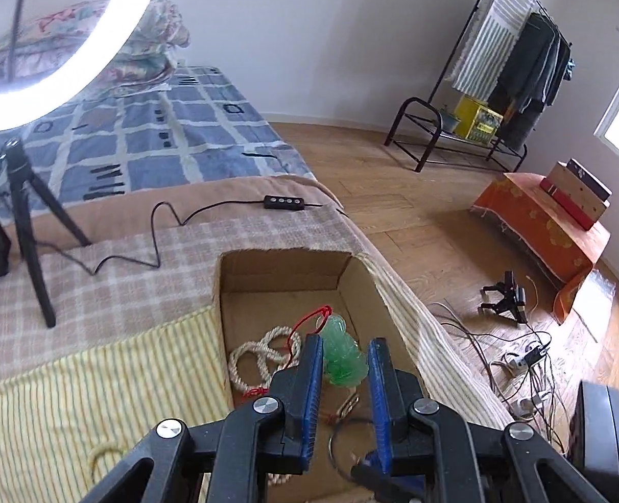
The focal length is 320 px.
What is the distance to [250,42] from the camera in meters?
1.271

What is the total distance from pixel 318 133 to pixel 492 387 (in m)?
1.530

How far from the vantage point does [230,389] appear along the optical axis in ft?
0.748

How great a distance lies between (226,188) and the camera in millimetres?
518

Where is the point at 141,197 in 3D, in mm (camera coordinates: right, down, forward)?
(-268, -86, 445)

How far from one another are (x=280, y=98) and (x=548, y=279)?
173.5 centimetres

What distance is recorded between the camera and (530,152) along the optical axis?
236.3 cm

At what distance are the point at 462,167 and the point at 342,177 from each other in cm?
125.1

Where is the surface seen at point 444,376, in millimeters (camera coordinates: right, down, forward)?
(168, 158, 349)

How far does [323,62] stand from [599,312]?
2190 mm

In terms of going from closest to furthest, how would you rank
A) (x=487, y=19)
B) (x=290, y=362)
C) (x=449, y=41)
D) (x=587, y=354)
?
(x=290, y=362)
(x=587, y=354)
(x=487, y=19)
(x=449, y=41)

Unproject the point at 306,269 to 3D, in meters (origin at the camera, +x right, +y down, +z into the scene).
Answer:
(-0.004, 0.022, 0.378)

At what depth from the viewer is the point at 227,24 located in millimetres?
1148

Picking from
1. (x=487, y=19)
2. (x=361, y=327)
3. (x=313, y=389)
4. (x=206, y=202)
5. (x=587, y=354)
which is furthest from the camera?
(x=487, y=19)

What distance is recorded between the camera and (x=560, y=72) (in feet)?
4.789

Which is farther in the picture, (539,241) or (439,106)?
(439,106)

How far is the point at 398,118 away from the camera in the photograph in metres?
1.759

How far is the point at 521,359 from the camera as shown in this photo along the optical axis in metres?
0.796

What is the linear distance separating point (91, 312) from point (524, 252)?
175.4cm

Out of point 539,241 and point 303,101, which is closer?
point 539,241

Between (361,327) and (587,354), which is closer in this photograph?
(361,327)

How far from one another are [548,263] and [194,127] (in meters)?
1.557

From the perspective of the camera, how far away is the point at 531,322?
100.9 cm
